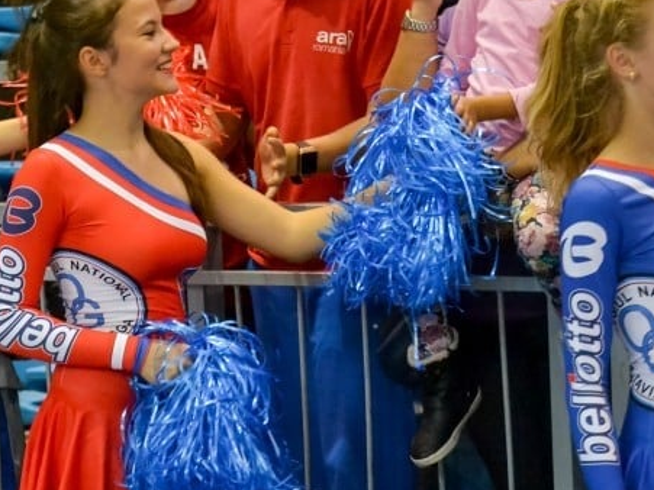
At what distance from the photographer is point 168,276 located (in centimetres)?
568

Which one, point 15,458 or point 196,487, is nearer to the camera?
point 196,487

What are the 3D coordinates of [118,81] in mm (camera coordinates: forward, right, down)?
(5672, -358, -280)

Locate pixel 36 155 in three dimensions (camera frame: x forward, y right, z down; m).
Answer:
(5.59, -0.49, -0.15)

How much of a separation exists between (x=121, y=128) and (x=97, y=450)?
1.83 feet

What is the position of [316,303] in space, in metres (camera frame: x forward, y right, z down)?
(5.96, -0.02, 0.11)

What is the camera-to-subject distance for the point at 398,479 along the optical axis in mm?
5866

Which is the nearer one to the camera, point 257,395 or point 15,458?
point 257,395

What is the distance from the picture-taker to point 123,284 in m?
5.61

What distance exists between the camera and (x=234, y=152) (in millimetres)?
6640

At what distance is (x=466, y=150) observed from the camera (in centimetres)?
540

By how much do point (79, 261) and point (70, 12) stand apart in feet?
1.47

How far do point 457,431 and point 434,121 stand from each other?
0.54 meters

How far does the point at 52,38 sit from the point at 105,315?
0.51 m

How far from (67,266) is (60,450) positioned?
1.04ft

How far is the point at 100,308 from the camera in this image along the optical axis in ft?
18.4

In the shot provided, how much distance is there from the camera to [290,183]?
20.5 feet

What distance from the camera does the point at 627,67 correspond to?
498cm

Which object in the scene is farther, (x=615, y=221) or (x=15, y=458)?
(x=15, y=458)

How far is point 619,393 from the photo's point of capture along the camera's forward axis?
5.35 m

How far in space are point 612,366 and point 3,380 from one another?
1.67 metres
